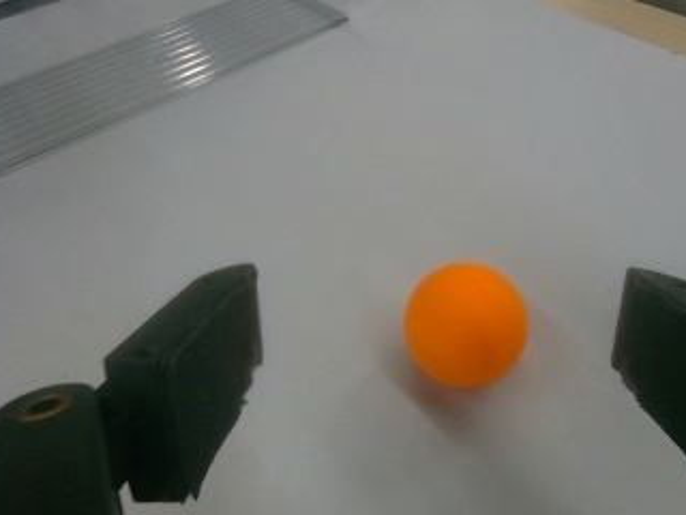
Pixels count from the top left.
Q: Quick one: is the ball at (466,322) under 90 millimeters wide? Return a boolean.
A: True
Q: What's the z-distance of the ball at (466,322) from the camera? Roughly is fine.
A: Maybe 14 centimeters.
